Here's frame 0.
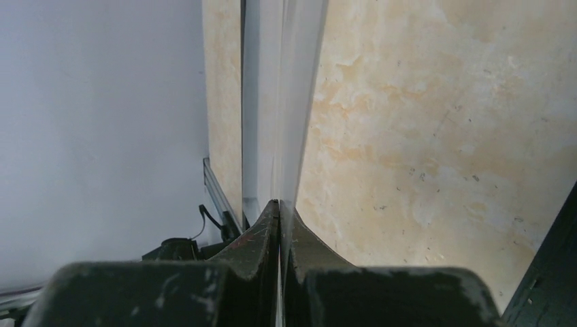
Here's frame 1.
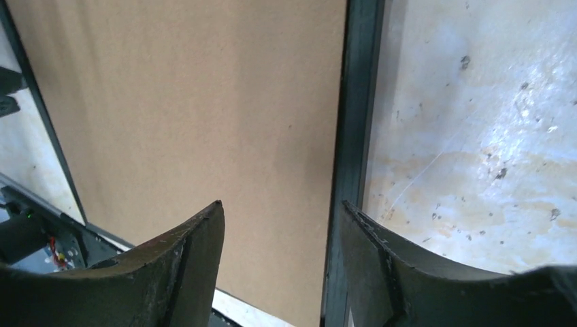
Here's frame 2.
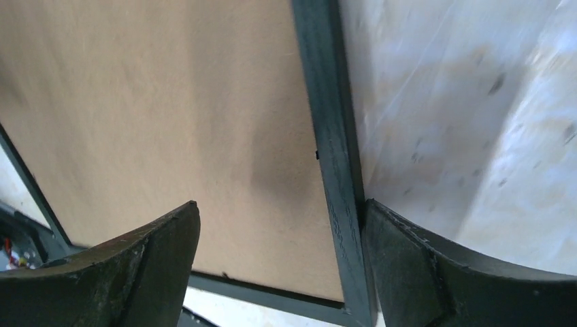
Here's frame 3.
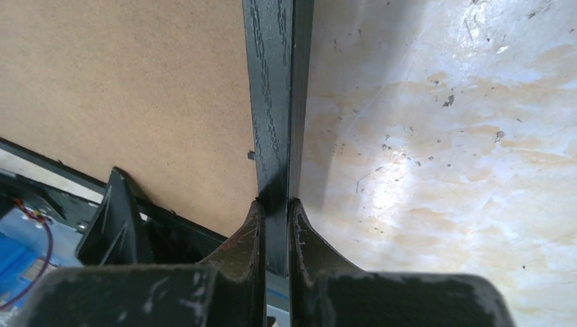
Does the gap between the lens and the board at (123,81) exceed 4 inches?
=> Yes.
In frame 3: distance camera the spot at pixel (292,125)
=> 4.6 inches.
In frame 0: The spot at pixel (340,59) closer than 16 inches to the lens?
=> Yes.
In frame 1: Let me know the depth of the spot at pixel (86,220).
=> 15.2 inches.
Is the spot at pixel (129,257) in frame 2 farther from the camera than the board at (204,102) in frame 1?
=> No.
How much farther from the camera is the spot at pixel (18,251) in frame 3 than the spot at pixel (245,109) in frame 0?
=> 13.6 inches.
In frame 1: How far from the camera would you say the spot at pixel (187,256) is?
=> 3.6 inches.
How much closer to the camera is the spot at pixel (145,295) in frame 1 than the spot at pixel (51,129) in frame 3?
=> 8.1 inches.
